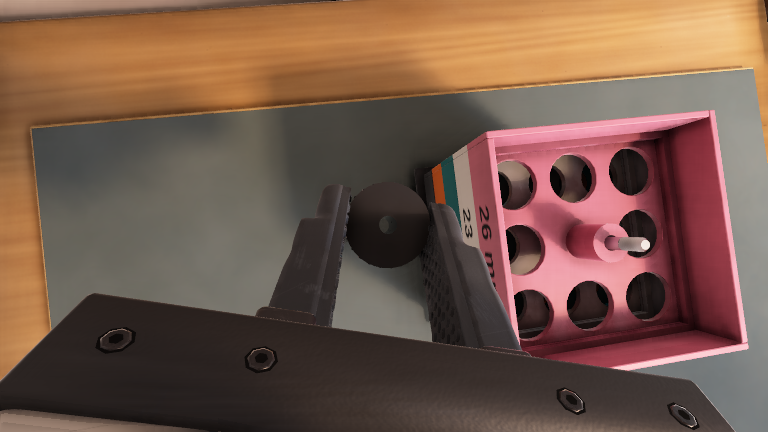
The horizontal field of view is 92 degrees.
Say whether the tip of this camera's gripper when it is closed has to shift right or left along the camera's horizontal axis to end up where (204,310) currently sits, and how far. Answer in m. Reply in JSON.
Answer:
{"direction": "left", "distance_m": 0.031}

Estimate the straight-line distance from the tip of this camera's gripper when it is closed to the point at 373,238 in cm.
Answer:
1.7

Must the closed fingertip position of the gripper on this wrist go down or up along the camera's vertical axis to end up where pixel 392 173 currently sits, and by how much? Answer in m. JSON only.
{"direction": "up", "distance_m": 0.033}

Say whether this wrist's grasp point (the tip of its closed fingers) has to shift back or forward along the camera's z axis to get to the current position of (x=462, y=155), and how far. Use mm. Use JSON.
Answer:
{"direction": "forward", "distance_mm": 44}

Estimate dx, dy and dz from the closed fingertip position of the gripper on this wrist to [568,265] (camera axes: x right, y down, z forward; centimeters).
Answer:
(9.5, 2.6, 4.1)

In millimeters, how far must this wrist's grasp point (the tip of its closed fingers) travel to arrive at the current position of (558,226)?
99

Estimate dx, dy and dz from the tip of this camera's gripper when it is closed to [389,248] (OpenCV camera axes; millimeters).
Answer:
(1, 12, -14)

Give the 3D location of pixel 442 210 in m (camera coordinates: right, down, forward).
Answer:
(0.022, -0.002, 0.143)

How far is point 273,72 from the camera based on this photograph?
0.30 meters

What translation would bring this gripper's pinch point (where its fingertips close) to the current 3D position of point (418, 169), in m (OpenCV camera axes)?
(0.026, -0.036, 0.139)

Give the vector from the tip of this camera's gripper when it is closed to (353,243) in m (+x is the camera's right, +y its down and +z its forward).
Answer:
(-0.012, 0.010, -0.015)

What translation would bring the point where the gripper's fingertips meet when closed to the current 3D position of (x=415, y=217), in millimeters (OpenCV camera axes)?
(11, 1, -12)

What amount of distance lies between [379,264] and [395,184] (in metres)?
0.03

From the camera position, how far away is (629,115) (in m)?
0.32

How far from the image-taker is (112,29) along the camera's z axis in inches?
11.28

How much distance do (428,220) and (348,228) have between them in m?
0.03

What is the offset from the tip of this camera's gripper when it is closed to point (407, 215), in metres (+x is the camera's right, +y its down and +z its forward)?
(0.008, 0.000, -0.013)

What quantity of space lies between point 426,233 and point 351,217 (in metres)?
0.03

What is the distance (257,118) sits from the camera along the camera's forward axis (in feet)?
0.94

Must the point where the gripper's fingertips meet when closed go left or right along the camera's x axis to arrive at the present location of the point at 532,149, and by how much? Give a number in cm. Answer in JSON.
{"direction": "right", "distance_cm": 7.4}
